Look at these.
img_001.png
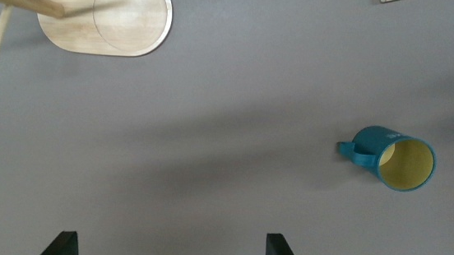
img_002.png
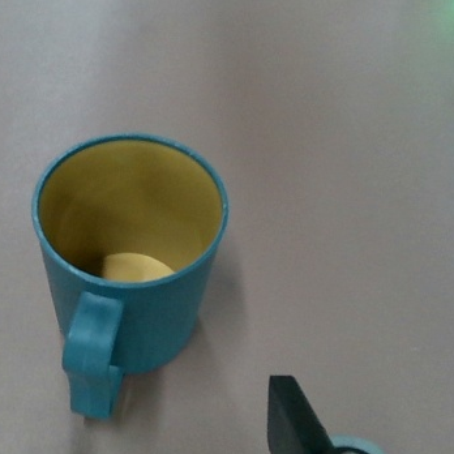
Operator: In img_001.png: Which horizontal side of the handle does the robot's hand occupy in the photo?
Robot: left
